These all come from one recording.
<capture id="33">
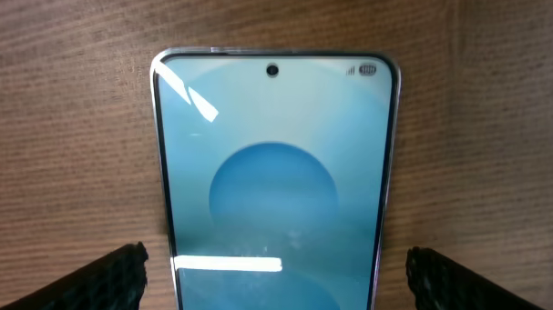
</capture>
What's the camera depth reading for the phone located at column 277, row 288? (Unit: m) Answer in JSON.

{"result_m": 0.108}

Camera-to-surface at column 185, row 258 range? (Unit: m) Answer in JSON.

{"result_m": 0.107}

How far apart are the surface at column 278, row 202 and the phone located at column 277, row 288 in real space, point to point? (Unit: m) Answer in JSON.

{"result_m": 0.035}

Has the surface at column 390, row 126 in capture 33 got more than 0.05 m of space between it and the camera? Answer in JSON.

{"result": true}

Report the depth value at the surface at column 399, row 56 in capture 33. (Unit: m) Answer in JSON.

{"result_m": 0.088}

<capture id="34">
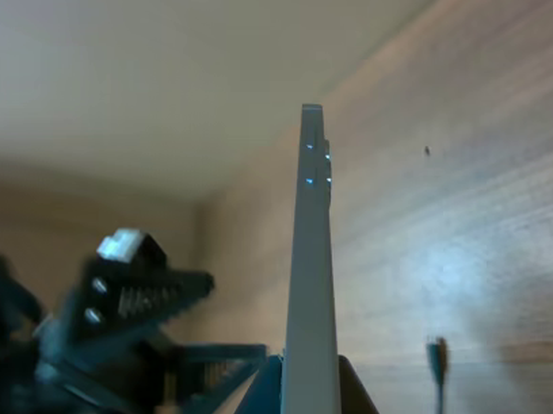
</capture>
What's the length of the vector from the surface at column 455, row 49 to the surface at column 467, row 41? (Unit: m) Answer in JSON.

{"result_m": 0.014}

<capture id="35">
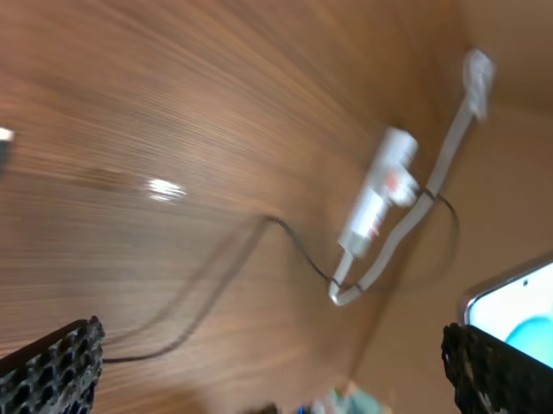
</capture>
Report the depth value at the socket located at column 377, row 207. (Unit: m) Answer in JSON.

{"result_m": 0.582}

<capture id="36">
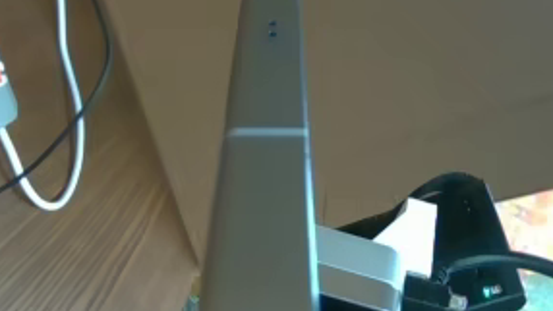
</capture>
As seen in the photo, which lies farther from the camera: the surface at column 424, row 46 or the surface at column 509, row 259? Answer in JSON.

{"result": "surface at column 424, row 46"}

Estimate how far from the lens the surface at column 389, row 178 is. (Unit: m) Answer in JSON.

{"result_m": 0.948}

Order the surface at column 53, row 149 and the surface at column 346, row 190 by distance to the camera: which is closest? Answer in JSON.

{"result": "surface at column 53, row 149"}

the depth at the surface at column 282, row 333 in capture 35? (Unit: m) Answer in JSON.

{"result_m": 0.571}

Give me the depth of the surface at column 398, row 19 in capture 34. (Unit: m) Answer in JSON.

{"result_m": 0.508}

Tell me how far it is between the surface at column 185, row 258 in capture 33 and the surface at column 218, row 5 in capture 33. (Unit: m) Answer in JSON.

{"result_m": 0.086}

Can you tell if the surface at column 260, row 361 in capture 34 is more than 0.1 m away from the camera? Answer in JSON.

{"result": true}

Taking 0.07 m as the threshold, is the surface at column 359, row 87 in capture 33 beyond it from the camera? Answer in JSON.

{"result": true}

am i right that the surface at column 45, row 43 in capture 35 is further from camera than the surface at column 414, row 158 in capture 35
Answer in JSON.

{"result": false}

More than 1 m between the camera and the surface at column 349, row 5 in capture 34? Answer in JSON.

{"result": false}

